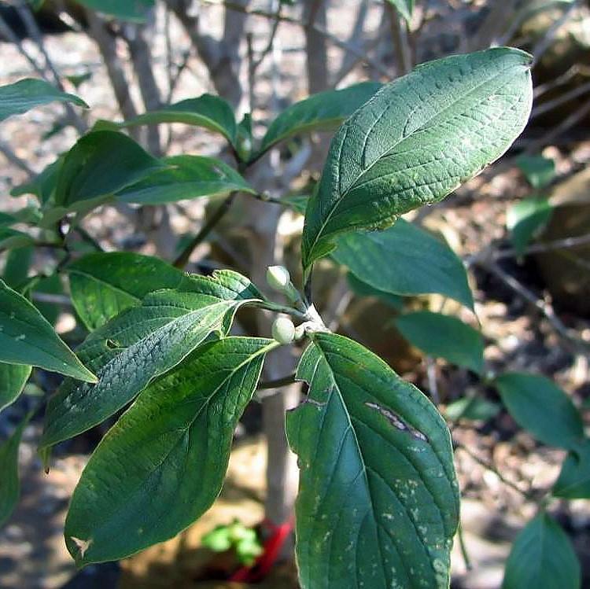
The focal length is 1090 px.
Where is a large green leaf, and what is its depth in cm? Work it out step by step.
Pixel: (370, 474)
Opposite edges: (341, 337), (391, 585)
Size in the image = √((391 − 341)² + (585 − 337)²) = 253 px
Actual size ≈ 8.2 cm
Distance = focal length × actual size / size in the image = 1090 × 8.2 / 253 = 35.3 cm
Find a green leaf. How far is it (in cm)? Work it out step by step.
Pixel: (418, 143)
Opposite edges: (303, 233), (529, 57)
Size in the image = √((529 − 303)² + (233 − 57)²) = 286 px
Actual size ≈ 9.8 cm
Distance = focal length × actual size / size in the image = 1090 × 9.8 / 286 = 37.3 cm
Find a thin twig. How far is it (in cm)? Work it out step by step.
Pixel: (204, 231)
Opposite edges: (175, 266), (236, 192)
Size in the image = √((236 − 175)² + (266 − 192)²) = 96 px
Actual size ≈ 4.4 cm
Distance = focal length × actual size / size in the image = 1090 × 4.4 / 96 = 50.0 cm
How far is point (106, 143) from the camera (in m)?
0.44
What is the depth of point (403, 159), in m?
0.37
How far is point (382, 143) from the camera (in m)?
0.37
